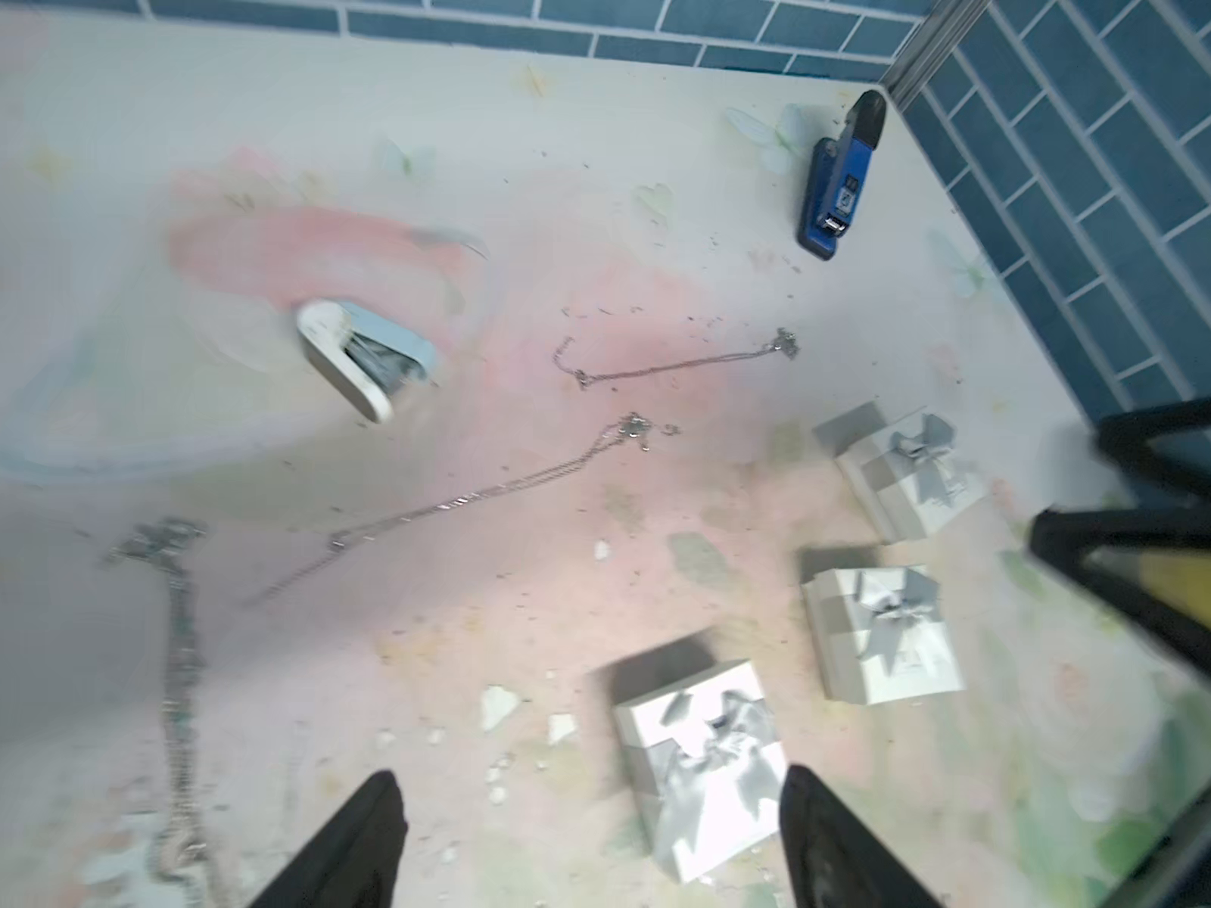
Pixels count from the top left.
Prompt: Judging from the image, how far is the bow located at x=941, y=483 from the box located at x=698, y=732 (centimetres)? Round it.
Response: approx. 25 centimeters

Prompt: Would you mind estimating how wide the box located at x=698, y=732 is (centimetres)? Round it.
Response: approx. 8 centimeters

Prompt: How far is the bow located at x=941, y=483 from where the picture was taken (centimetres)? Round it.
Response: approx. 36 centimeters

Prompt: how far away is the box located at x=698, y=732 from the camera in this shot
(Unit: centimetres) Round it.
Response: approx. 25 centimeters

